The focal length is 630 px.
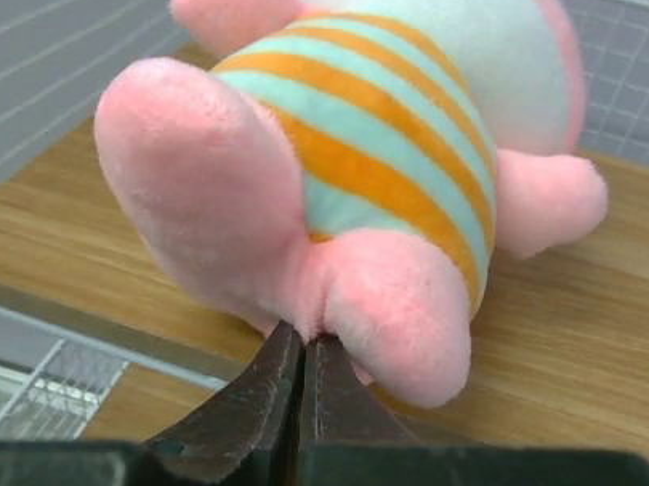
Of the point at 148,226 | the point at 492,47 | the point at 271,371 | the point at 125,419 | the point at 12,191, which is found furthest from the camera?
the point at 125,419

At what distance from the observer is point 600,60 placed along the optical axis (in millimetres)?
285

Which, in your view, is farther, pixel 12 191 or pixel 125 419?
pixel 125 419

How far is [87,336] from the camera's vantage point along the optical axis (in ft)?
0.558

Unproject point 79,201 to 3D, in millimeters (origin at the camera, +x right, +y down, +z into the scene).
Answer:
(-78, -13, 201)

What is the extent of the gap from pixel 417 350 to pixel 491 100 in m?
0.087

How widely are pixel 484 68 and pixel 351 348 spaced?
0.092m

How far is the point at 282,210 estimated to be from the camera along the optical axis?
0.413 feet

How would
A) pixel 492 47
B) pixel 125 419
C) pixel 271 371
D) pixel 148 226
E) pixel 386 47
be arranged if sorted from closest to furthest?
pixel 271 371 < pixel 148 226 < pixel 386 47 < pixel 492 47 < pixel 125 419

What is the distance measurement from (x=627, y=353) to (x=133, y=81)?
16.4 cm

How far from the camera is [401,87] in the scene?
0.142m

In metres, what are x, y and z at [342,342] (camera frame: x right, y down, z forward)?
(0.003, 0.020, 0.126)

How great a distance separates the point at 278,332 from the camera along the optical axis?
13.3cm

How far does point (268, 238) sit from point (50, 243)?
0.089 metres

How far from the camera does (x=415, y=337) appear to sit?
11.9 centimetres

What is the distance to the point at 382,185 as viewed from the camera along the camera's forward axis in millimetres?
133

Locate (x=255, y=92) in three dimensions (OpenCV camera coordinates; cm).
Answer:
(-1.5, -3.2, 13.4)

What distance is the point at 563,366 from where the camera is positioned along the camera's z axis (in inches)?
7.21

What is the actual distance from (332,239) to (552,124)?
88 millimetres

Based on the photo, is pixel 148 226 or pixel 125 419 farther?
pixel 125 419

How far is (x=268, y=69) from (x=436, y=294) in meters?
0.060

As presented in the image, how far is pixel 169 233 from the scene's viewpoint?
0.126 m

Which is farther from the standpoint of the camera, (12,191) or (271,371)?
(12,191)
